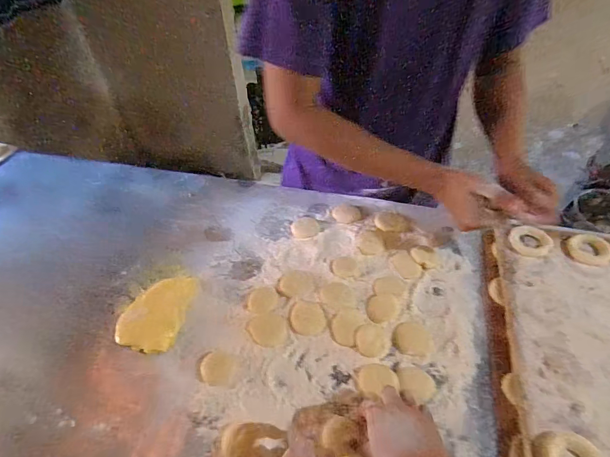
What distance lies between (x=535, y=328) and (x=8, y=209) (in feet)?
3.390

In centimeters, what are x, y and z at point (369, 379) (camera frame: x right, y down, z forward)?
(9.1, 21.6, 52.1)

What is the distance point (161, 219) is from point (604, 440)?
0.765m

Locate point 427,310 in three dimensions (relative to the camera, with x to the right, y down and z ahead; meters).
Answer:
(0.201, 0.134, 0.598)

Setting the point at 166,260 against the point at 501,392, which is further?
the point at 166,260

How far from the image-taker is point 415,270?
64.4cm

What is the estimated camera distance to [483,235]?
2.224 ft

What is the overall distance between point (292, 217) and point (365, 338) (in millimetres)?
287

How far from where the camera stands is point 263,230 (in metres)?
0.726

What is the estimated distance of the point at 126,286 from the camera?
0.646m

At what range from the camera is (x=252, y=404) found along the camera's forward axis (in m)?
0.511

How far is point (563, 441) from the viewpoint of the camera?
442 mm

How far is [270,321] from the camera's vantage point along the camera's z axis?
59.1 cm

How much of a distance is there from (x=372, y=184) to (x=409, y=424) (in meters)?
0.480

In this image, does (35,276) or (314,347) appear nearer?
(314,347)

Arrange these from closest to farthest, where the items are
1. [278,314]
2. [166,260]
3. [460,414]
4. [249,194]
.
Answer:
1. [460,414]
2. [278,314]
3. [166,260]
4. [249,194]

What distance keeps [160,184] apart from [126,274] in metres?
0.227

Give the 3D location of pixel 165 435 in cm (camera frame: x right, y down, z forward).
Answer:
(-18.8, 27.9, 49.2)

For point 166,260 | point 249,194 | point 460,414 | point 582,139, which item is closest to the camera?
point 460,414

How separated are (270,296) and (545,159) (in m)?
1.596

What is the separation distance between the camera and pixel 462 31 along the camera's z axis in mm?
693

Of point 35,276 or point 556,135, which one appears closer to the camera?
point 35,276

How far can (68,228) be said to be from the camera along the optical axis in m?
0.759
